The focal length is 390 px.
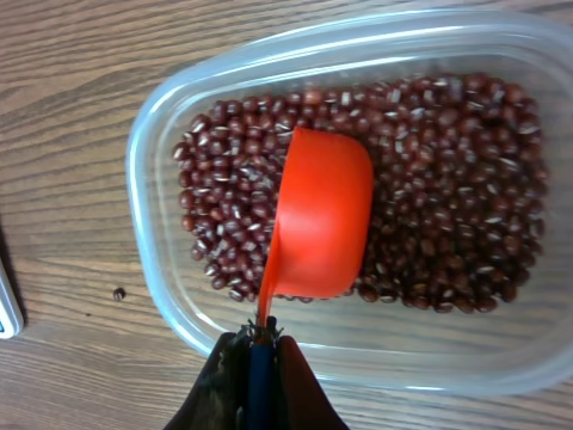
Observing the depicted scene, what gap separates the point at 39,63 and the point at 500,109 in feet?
0.824

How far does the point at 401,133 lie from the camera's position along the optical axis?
0.490ft

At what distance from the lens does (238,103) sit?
15.2cm

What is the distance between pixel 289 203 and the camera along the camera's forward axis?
0.403ft

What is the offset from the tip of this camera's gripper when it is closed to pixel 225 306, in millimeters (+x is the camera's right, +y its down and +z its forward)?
(-33, 21, 141)

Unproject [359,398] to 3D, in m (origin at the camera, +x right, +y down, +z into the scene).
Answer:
(0.042, 0.106, 0.225)

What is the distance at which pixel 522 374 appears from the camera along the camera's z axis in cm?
19.5

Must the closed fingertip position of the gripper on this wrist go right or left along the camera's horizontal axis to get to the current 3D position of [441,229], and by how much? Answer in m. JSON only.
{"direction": "right", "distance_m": 0.067}

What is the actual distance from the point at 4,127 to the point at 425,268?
276mm

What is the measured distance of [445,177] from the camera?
0.153 meters

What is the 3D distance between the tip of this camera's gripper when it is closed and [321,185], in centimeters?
5.6

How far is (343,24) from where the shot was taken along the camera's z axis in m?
0.176

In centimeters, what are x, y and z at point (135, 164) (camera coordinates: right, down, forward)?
(-5.6, -1.9, 14.1)

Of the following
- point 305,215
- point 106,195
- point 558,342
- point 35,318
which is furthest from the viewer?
point 35,318

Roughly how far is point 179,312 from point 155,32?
5.83 inches

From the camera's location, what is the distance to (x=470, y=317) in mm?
195

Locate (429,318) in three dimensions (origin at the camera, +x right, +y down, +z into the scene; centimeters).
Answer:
(7.3, 5.3, 20.1)

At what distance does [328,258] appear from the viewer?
0.414ft

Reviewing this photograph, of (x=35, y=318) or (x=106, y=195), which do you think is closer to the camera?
(x=106, y=195)

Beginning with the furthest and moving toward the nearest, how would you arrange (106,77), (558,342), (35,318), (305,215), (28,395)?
1. (28,395)
2. (35,318)
3. (106,77)
4. (558,342)
5. (305,215)

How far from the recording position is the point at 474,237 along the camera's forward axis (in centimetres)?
15.3

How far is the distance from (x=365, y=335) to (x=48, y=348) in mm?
249

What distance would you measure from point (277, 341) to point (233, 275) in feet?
0.284

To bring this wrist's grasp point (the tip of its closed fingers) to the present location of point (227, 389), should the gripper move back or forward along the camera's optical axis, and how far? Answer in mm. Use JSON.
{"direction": "back", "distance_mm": 30}

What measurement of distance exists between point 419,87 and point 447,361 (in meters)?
0.142

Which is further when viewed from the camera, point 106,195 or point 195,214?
point 106,195

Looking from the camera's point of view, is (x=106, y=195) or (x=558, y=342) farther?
(x=106, y=195)
